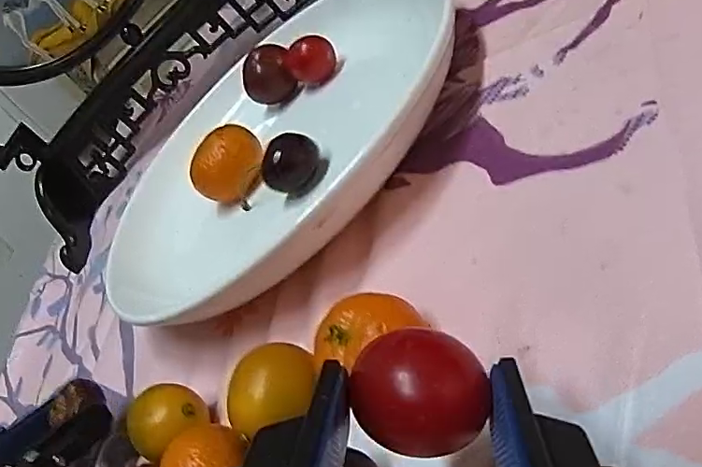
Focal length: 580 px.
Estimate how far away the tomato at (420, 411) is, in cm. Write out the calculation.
True size ≈ 2.7 cm
Edges: (420, 328), (420, 456)
Size in the image = 456 − 328 = 128 px
Depth = focal length × true size ÷ size in the image = 580 × 2.7 ÷ 128 = 12.2 cm
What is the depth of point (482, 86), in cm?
25.4
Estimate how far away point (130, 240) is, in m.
0.334
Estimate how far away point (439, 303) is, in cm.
19.5
